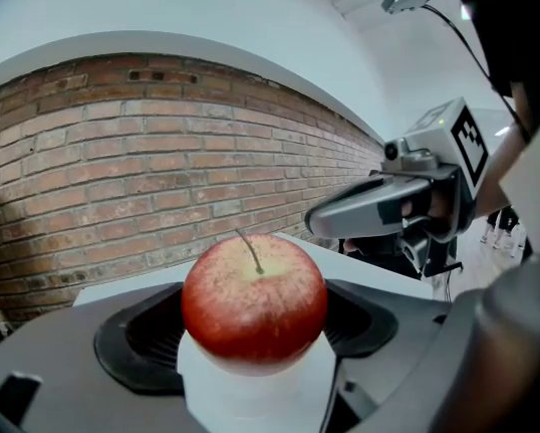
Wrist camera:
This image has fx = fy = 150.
The estimated depth of the apple at column 256, row 299 from the camera is 5.1 centimetres.
Measured point to point, the spot at column 263, row 116 and the apple at column 256, row 299 are 68.0 centimetres apart.
Along the camera's viewing axis, the spot at column 258, row 115 is 54.7 centimetres out.
Seen from the camera, of the spot at column 166, row 90 and the spot at column 335, row 218 the further one is the spot at column 166, row 90.
